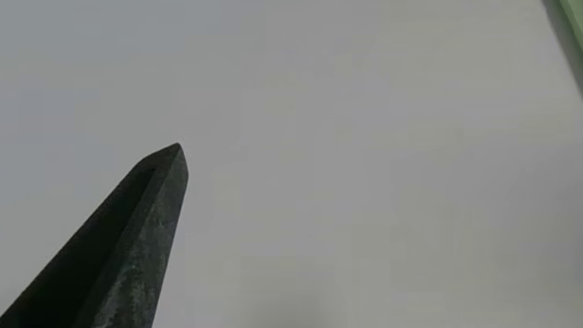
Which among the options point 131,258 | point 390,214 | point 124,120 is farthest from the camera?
point 124,120

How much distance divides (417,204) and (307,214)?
59mm

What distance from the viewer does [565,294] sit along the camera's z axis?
257mm

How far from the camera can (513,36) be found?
361 mm

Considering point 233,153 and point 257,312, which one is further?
point 233,153

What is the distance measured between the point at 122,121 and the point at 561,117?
0.261m

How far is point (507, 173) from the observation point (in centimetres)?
29.9

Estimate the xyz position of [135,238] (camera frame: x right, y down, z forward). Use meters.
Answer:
(-0.025, 0.012, 0.095)

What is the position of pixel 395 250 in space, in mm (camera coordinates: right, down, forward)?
(53, 44, 279)

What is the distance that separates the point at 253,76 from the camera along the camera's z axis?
1.177 ft

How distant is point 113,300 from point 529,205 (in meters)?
0.254

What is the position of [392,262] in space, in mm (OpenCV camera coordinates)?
(51, 49, 276)

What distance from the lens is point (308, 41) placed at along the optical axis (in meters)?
0.373

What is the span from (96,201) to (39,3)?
0.184 meters

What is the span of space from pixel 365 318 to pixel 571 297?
10.0cm

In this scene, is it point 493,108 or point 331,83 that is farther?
point 331,83

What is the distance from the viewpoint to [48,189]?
321mm

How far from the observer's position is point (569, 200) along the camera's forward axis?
11.26 inches

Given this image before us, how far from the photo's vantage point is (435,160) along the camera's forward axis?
0.309 metres

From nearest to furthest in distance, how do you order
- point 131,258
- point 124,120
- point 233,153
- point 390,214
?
point 131,258 < point 390,214 < point 233,153 < point 124,120

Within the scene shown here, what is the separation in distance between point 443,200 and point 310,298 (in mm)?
89

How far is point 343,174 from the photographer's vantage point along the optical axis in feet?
1.015

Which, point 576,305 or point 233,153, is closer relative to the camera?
point 576,305
